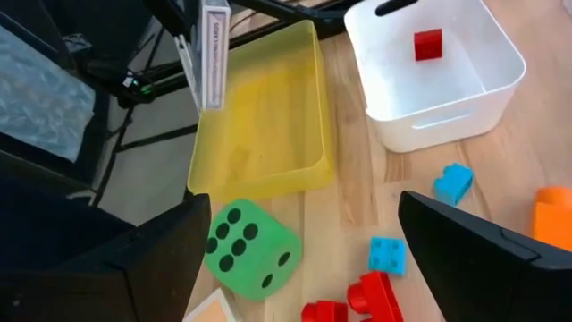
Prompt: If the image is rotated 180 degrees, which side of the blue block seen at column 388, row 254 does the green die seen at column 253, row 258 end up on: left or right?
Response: right

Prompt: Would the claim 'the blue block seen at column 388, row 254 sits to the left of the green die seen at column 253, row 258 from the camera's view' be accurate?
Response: no

